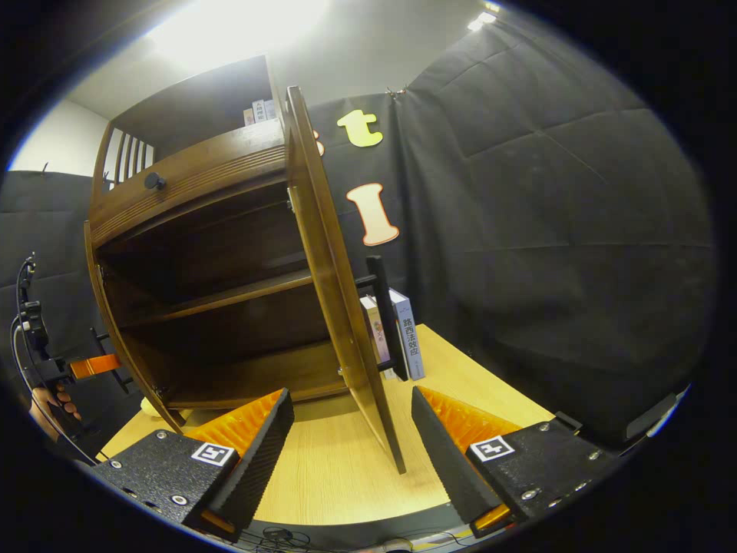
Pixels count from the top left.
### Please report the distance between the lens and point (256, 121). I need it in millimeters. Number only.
522

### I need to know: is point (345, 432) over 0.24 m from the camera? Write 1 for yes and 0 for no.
1

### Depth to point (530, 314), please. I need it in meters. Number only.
0.534

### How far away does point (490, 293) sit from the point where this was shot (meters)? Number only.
0.692

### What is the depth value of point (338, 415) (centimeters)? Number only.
39.6

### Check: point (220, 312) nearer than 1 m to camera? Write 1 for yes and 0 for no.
1

